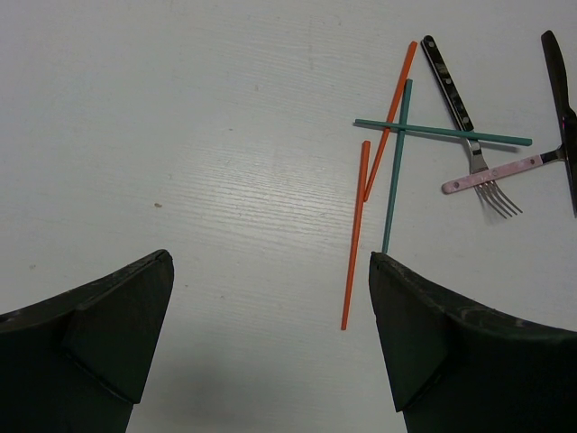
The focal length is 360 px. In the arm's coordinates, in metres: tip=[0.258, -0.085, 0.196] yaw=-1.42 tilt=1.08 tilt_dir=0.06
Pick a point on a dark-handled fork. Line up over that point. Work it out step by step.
Dark-handled fork: pixel (489, 191)
Where the gripper would land: (245, 274)
Offset right in the image: about 0.254 m
Offset up in the image: about 0.086 m
Image right, in the arm's axes = (cos(yaw), sin(yaw)) = (cos(-1.42), sin(-1.42)) = (0.150, -0.989)
Image up, in the arm's axes = (-sin(yaw), cos(yaw)) = (0.989, 0.150)
Move = offset right * image right + offset up * image up = 0.254 * (0.150, -0.989) + 0.086 * (0.989, 0.150) = (0.123, -0.238) m
New position = tip + move = (0.258, -0.085) + (0.123, -0.238) = (0.381, -0.323) m
Distance to move = sqrt(0.123^2 + (-0.238)^2) = 0.268 m
Lined up already (within 0.02 m)? 0.268 >= 0.02, so no
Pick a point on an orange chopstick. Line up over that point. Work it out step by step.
Orange chopstick: pixel (407, 63)
Where the gripper would land: (245, 274)
Offset right in the image: about 0.169 m
Offset up in the image: about 0.224 m
Image right, in the arm's axes = (cos(yaw), sin(yaw)) = (cos(-1.42), sin(-1.42)) = (0.150, -0.989)
Image up, in the arm's axes = (-sin(yaw), cos(yaw)) = (0.989, 0.150)
Move = offset right * image right + offset up * image up = 0.169 * (0.150, -0.989) + 0.224 * (0.989, 0.150) = (0.247, -0.134) m
New position = tip + move = (0.258, -0.085) + (0.247, -0.134) = (0.505, -0.219) m
Distance to move = sqrt(0.247^2 + (-0.134)^2) = 0.281 m
Lined up already (within 0.02 m)? 0.281 >= 0.02, so no
